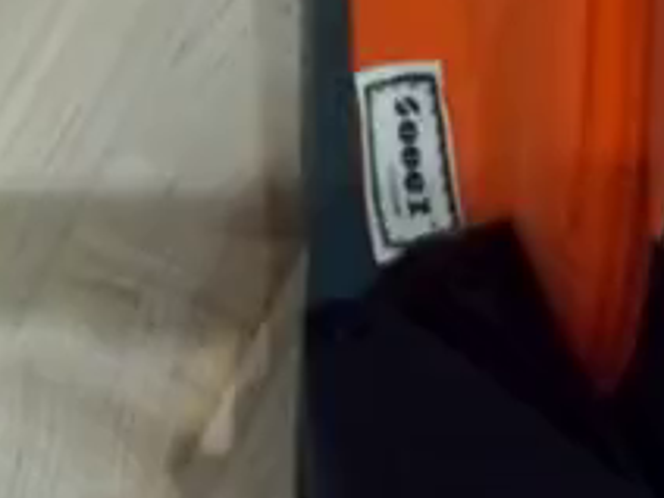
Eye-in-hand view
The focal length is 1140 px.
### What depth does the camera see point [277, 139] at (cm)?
26.3 cm

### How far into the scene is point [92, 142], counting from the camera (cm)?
25.7 cm

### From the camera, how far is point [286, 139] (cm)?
26.3 cm

